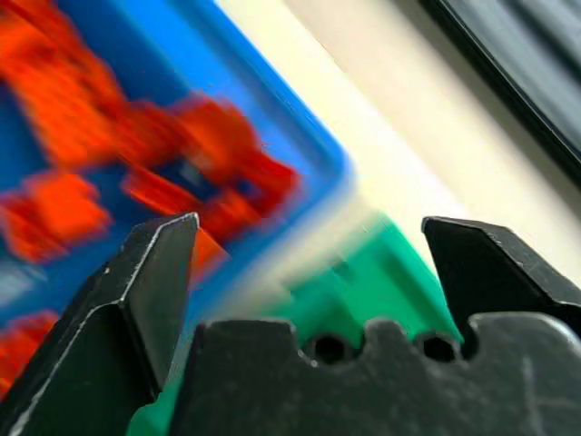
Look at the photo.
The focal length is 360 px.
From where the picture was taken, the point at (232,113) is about 20.6 centimetres away.
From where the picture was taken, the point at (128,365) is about 6.5 centimetres away.
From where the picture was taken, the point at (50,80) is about 19.3 centimetres away.
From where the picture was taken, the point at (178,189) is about 18.8 centimetres away.
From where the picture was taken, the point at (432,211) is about 23.7 centimetres away.
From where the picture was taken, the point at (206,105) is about 20.4 centimetres away.
